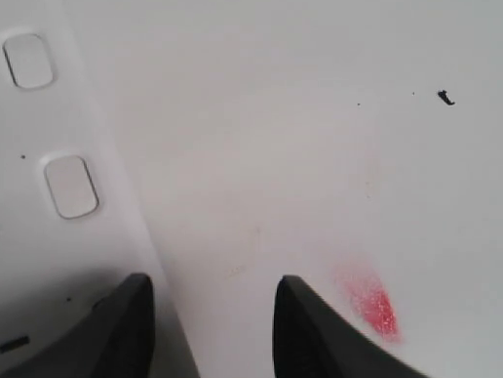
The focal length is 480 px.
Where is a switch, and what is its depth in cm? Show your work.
Location: (25, 50)
Endpoints: (10, 67), (48, 55)
Apparent span = sqrt((48 - 10)**2 + (67 - 55)**2) = 40 px
True span ~ 1.2 cm
Distance from the camera = focal length * true span / apparent span = 480 * 1.2 / 40 = 14.4 cm
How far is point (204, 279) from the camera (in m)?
0.164
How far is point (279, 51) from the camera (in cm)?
19.5
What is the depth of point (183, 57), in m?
0.187
